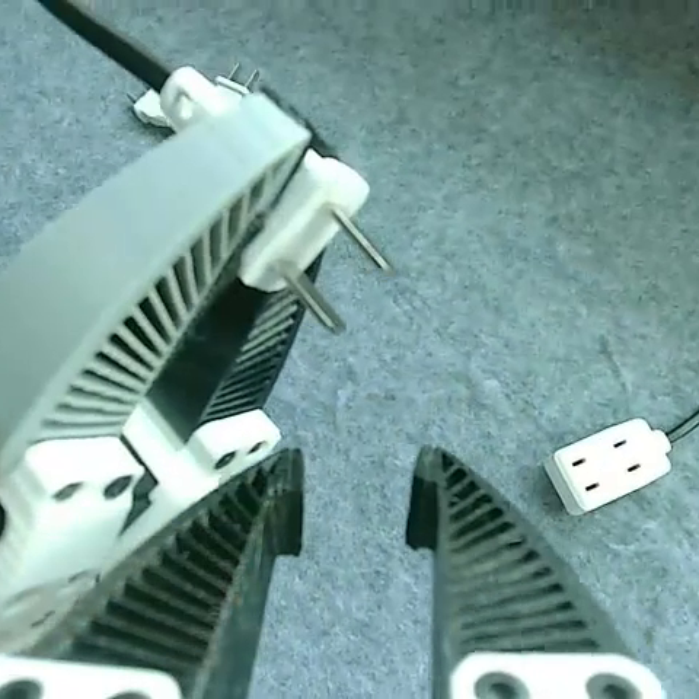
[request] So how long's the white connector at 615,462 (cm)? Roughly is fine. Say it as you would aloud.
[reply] Six centimetres
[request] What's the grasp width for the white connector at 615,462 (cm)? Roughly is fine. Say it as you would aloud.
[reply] Three centimetres
